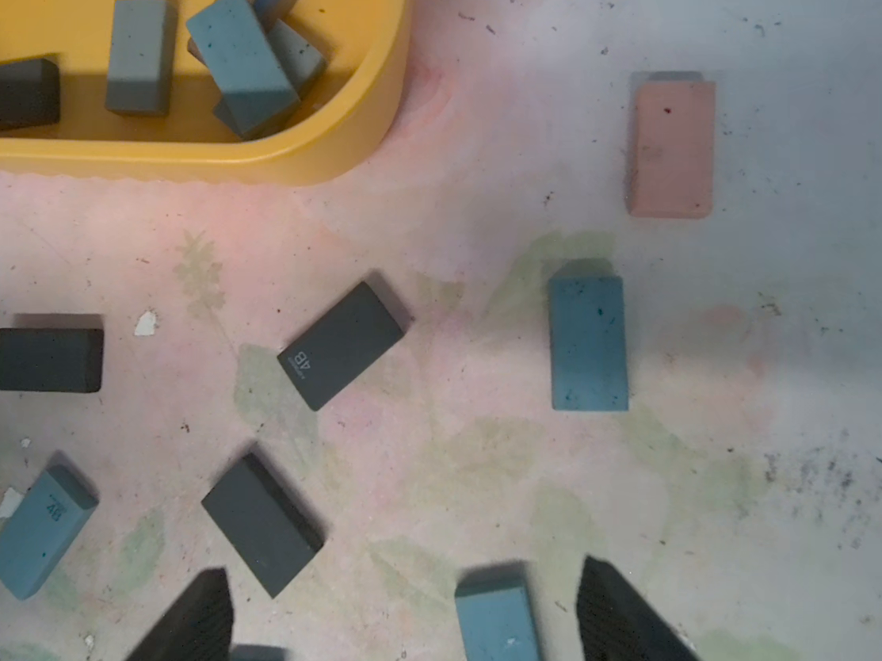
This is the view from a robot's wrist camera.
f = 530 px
If this photo were turned upside down, would the pink eraser near [666, 188] show up to the left or right of the teal eraser near [139, 82]?
Left.
Would light from a torch held at the teal eraser near [139, 82] have to travel right or left across the picture to reach the blue eraser near [587, 322]?
Right.
Which way should a virtual pan shift the view, right or left, so that the blue eraser near [587, 322] drifts toward the centre?
Right.
